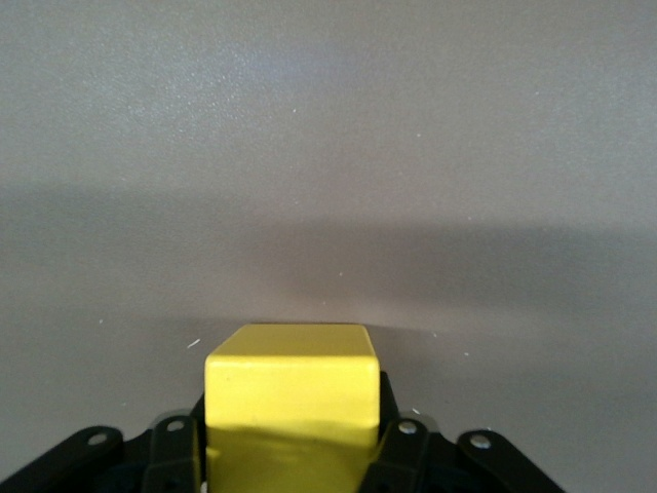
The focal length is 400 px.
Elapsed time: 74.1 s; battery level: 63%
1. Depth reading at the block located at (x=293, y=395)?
~0.113 meters
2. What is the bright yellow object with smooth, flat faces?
A block
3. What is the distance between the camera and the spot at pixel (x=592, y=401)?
~0.166 meters
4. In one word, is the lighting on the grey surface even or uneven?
Uneven
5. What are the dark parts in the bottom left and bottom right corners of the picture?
Your gripper's fingers
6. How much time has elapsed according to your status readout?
The elapsed time is 74.1 s.
